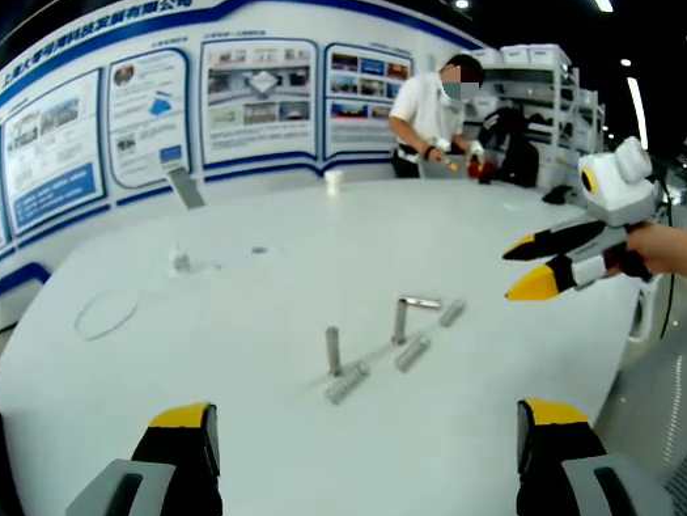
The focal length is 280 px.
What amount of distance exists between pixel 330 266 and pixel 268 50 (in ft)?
7.122

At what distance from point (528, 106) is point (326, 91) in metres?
2.886

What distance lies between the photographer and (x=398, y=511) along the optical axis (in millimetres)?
135

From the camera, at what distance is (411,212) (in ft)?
2.701

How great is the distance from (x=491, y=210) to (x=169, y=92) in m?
2.236

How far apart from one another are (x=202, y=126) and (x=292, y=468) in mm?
2241

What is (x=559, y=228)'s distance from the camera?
23.8 centimetres

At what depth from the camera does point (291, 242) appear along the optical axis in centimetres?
60.2

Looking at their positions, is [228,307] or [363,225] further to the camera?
[363,225]

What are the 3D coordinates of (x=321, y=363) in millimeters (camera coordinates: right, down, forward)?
(-25, 113, 285)

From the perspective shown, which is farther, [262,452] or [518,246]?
[518,246]

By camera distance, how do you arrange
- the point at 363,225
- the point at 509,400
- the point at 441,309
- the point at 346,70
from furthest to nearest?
the point at 346,70 → the point at 363,225 → the point at 441,309 → the point at 509,400

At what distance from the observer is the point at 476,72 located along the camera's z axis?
1.113 m

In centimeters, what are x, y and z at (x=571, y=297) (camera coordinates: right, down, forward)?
(40.6, 6.5, 37.0)

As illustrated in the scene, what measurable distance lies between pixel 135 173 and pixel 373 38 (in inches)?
93.37

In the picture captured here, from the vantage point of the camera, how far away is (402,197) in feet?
3.378

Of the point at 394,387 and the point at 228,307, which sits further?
the point at 228,307

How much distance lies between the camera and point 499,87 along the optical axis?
2.720 m

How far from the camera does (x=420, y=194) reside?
108.7cm

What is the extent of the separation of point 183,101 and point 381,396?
2276mm

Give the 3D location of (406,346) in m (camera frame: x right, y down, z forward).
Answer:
(0.072, 0.102, 0.305)

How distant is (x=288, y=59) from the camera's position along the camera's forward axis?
6.001 ft

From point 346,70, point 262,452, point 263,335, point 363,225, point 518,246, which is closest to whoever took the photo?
point 262,452
